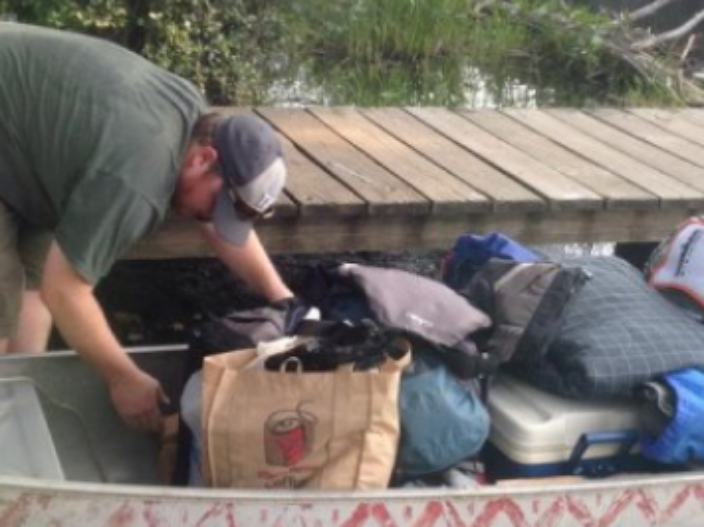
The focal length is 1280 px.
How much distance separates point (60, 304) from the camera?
3.40 m

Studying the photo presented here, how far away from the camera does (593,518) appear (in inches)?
148

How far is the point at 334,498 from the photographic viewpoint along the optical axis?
3.48 meters

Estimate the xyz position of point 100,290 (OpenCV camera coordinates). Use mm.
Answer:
(-1203, 130, 6274)

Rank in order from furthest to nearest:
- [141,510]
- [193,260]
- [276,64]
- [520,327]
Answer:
1. [276,64]
2. [193,260]
3. [520,327]
4. [141,510]

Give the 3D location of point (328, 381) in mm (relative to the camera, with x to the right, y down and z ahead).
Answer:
(-64, 322, 3510)

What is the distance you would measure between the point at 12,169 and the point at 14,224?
9.6 inches

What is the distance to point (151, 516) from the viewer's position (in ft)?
11.1

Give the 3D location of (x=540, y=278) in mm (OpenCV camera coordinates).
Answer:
(598, 47, 4034)

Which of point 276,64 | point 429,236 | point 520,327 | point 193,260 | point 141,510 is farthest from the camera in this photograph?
point 276,64

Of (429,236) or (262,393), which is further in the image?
(429,236)

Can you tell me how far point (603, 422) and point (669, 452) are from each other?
0.74ft

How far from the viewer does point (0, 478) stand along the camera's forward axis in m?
3.28

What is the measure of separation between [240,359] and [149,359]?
846mm

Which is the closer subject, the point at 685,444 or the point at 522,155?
the point at 685,444

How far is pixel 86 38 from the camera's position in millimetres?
3853

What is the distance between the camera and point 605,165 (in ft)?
21.1

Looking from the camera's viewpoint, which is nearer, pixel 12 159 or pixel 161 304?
pixel 12 159

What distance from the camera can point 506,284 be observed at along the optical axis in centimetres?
406

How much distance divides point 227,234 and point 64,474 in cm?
91

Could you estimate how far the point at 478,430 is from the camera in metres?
3.77

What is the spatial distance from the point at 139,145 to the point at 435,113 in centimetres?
392

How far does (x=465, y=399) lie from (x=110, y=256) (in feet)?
3.68
